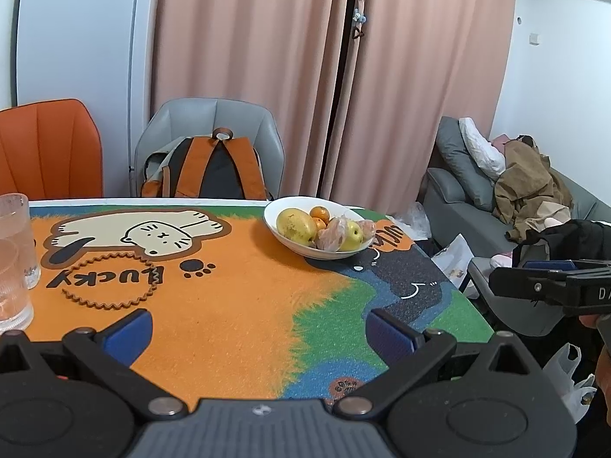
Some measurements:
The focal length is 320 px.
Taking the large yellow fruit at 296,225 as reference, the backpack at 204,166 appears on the left side in the photo.
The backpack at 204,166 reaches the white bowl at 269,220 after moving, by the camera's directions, 0.17 meters right, 0.17 meters down and 0.33 meters back.
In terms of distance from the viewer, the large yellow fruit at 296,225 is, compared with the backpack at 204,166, closer.
